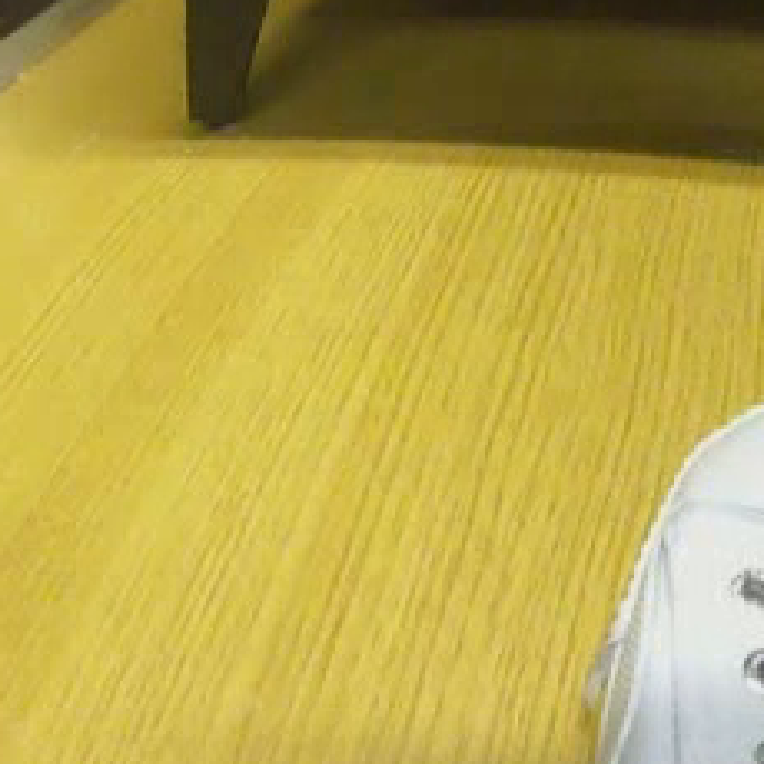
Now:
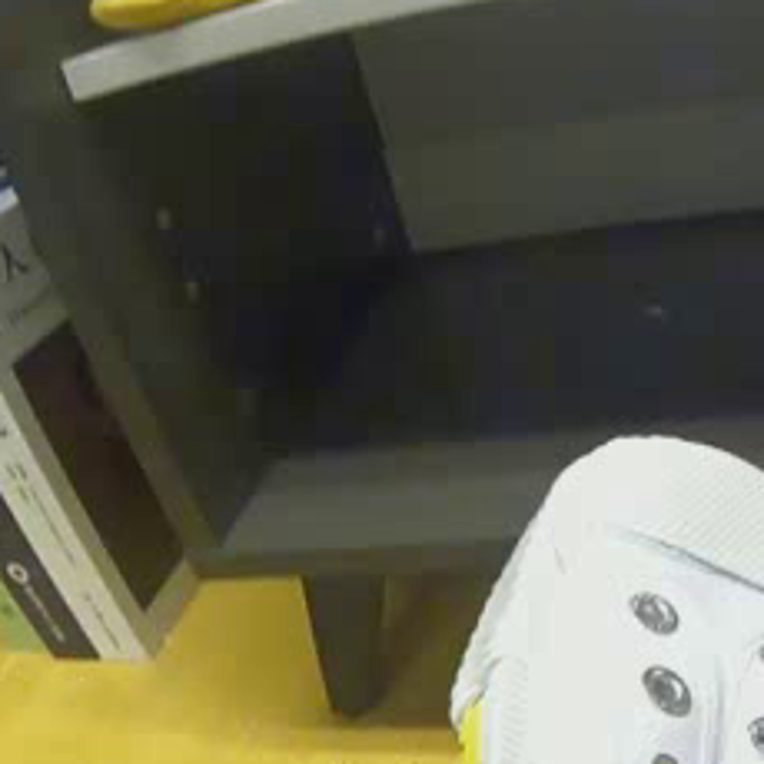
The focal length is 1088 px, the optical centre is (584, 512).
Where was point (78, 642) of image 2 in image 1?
out of view
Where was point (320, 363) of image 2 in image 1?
out of view
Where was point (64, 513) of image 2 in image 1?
out of view
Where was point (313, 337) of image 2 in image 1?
out of view
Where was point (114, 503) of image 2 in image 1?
out of view
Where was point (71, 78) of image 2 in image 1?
out of view
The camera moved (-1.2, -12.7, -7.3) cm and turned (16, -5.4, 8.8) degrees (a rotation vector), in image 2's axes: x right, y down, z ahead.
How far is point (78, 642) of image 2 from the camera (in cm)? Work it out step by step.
Match in image 1: out of view, so can't triangulate
Estimated depth ~ 49.8 cm
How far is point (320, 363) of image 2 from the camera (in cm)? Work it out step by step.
Match in image 1: out of view, so can't triangulate
Estimated depth ~ 46.2 cm
